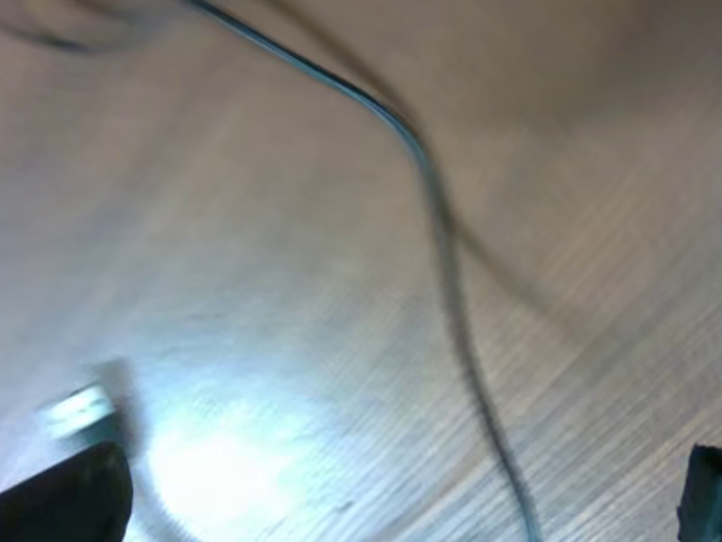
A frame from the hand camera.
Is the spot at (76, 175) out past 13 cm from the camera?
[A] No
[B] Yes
[B] Yes
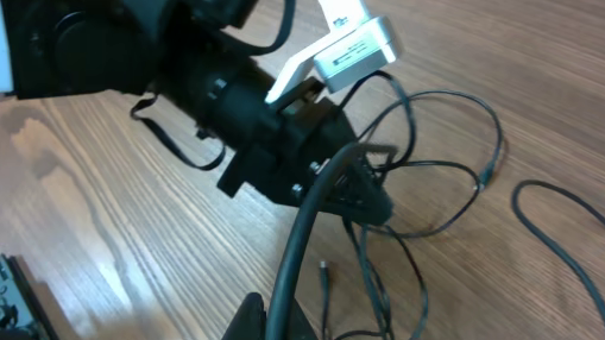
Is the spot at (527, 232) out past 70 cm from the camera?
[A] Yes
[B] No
[B] No
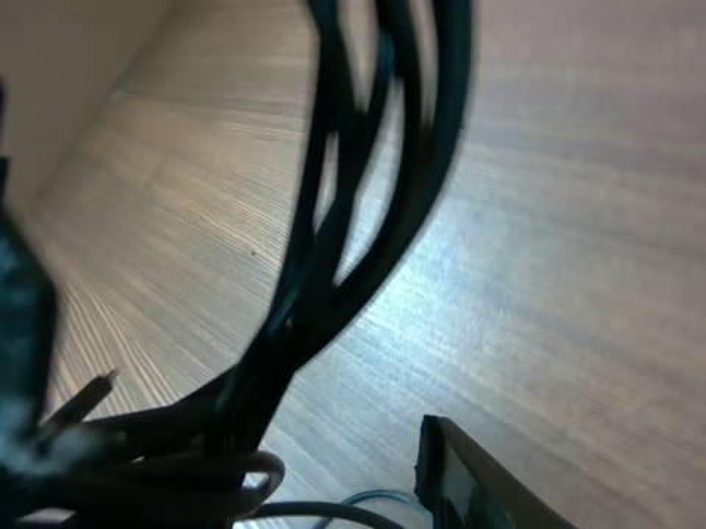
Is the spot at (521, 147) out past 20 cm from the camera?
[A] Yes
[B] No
[A] Yes
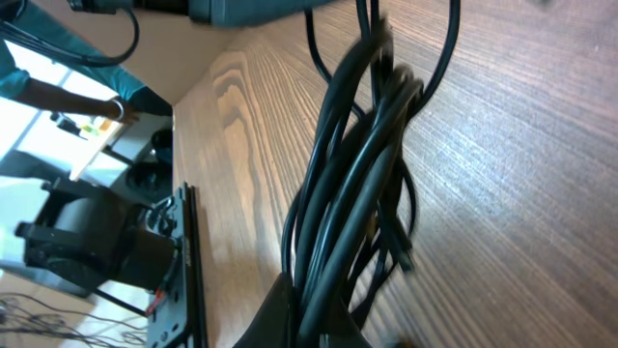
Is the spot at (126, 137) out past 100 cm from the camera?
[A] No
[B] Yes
[B] Yes
